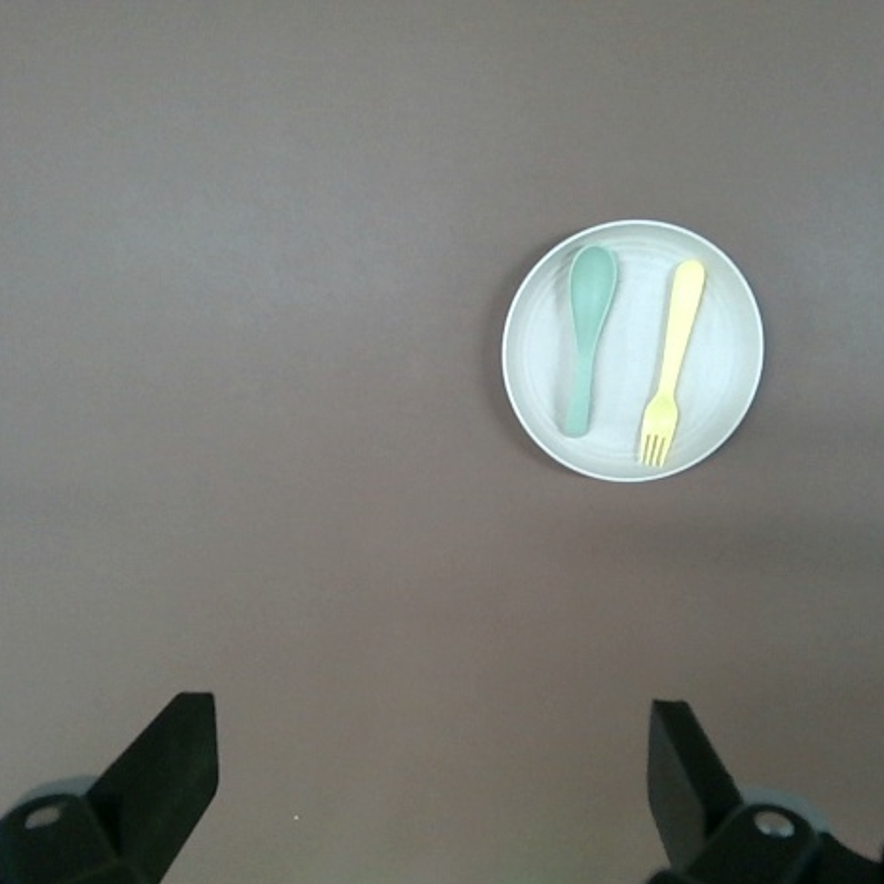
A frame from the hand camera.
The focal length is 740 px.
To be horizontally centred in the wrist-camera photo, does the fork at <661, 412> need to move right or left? Left
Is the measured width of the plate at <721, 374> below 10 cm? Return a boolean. False
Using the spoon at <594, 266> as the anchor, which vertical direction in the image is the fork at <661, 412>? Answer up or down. Down
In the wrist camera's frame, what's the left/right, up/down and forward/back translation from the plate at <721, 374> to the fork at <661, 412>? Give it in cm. Left by 4.7 cm, down by 3.0 cm and forward by 0.3 cm
